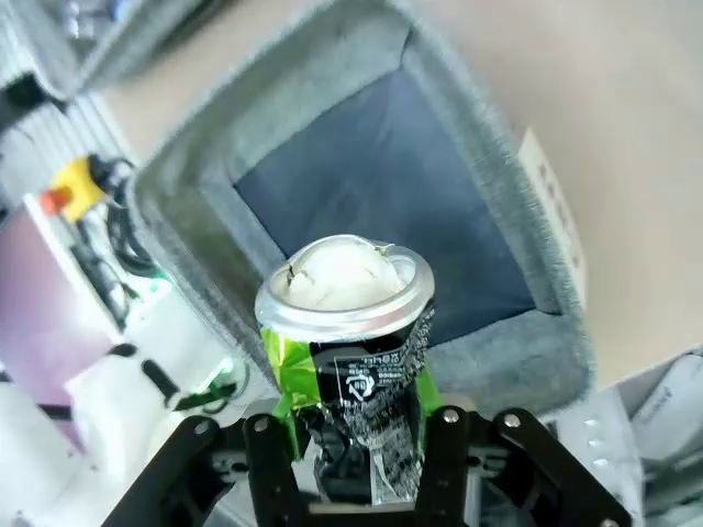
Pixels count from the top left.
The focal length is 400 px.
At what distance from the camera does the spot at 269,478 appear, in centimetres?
Approximately 8.5 cm.
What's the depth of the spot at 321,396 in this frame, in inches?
Approximately 4.8 in.
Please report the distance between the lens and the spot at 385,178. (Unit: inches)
Approximately 10.7 in.
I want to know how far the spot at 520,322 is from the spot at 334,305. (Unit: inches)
Approximately 8.6 in.
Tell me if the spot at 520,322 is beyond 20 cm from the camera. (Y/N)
Y.
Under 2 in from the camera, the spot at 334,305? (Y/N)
N.
